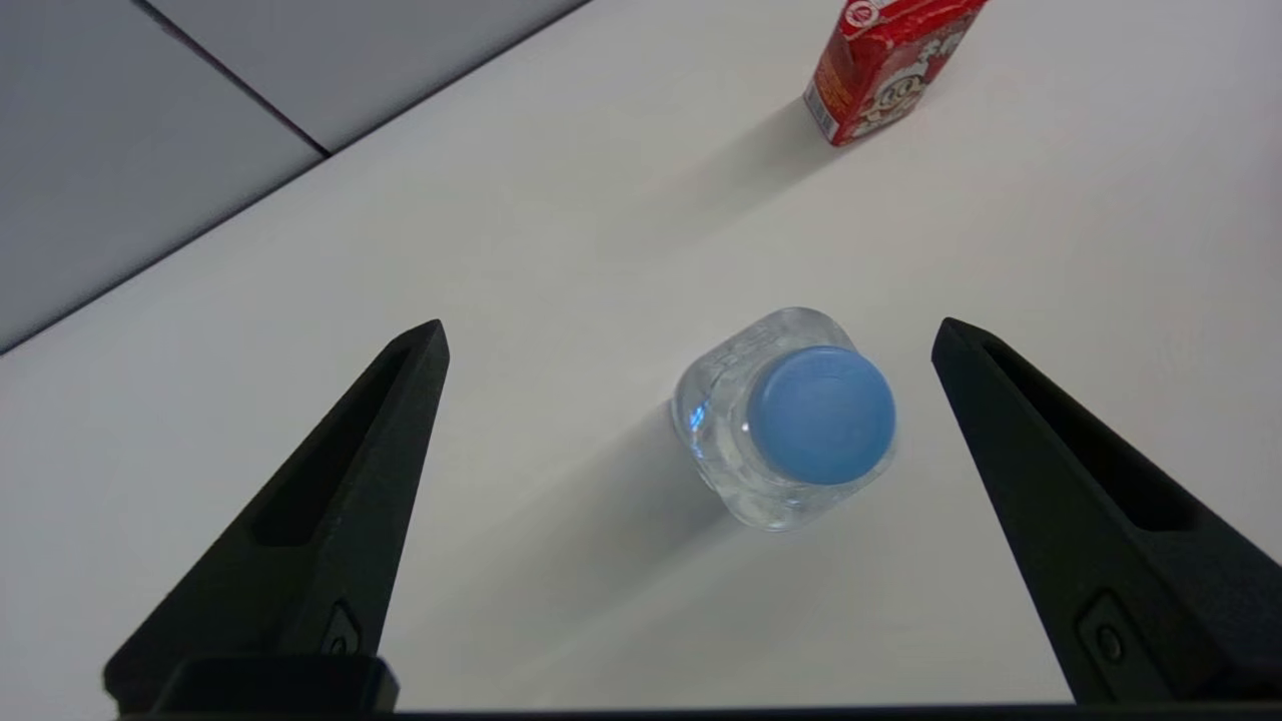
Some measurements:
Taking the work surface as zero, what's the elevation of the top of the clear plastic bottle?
About 6.9 in.
